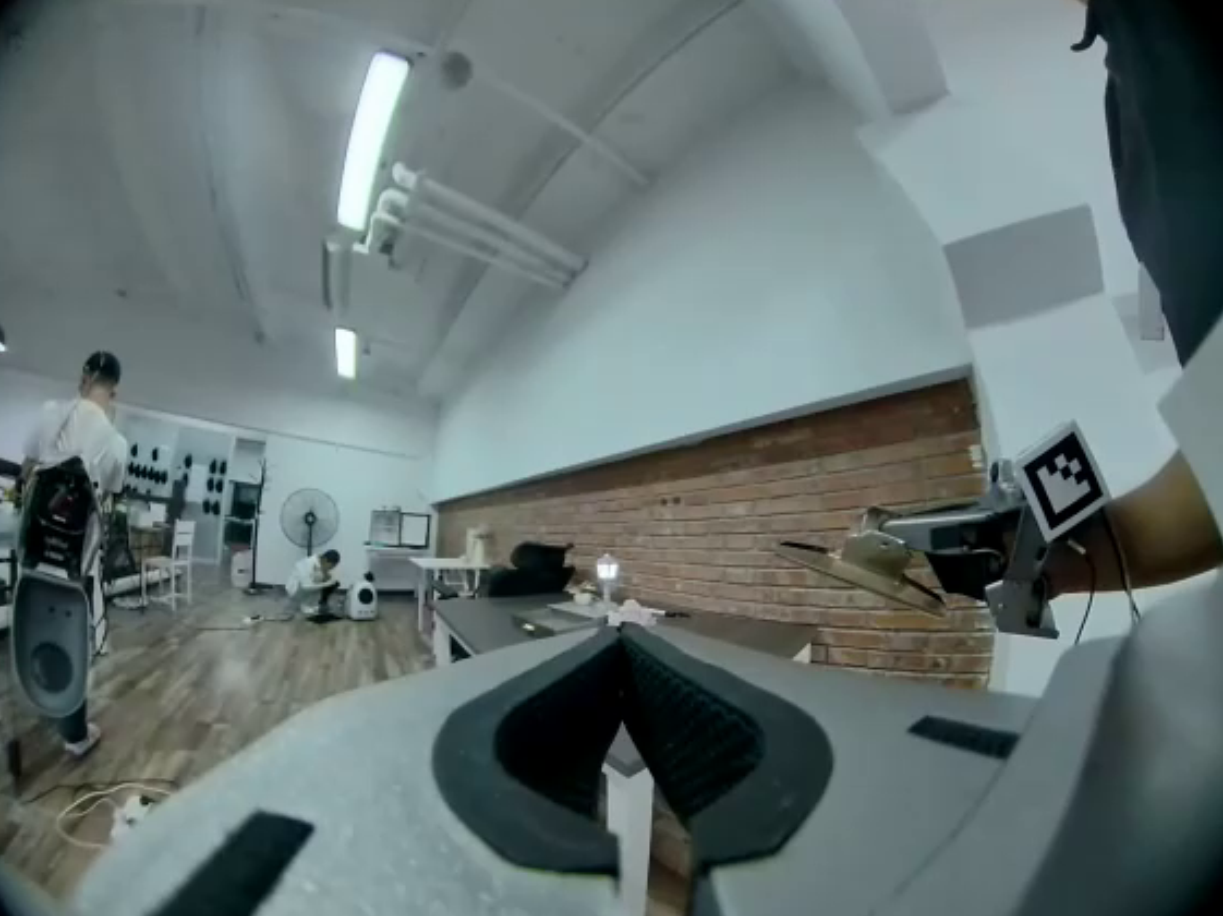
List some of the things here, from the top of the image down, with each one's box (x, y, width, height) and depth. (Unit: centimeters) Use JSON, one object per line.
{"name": "fluorescent ceiling light", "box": [336, 327, 22, 52], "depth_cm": 271.0}
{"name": "standing electric fan", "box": [279, 489, 61, 67], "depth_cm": 346.0}
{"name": "white table", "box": [364, 543, 68, 50], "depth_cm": 410.1}
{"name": "white table", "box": [410, 556, 78, 79], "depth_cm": 241.9}
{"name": "crumpled white tissue", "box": [606, 598, 59, 30], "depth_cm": 91.4}

